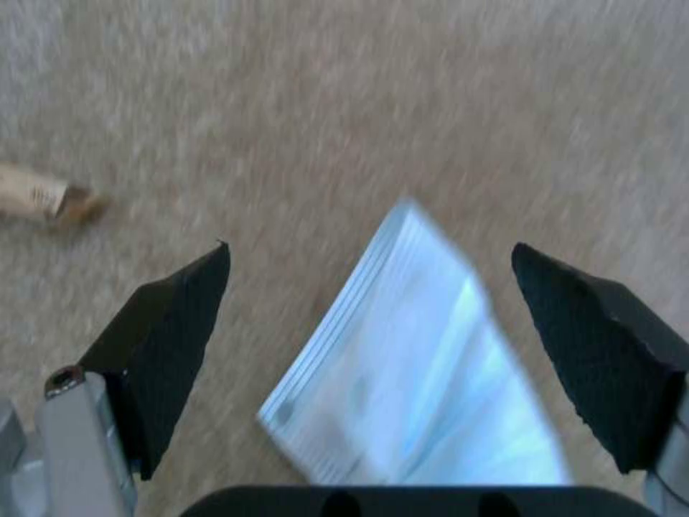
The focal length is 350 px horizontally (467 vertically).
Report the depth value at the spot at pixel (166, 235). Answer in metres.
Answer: 0.146 m
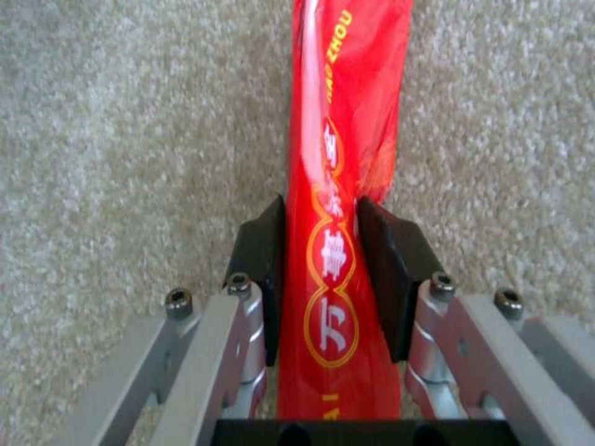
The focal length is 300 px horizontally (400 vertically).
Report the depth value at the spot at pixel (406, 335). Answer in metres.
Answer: 0.091 m
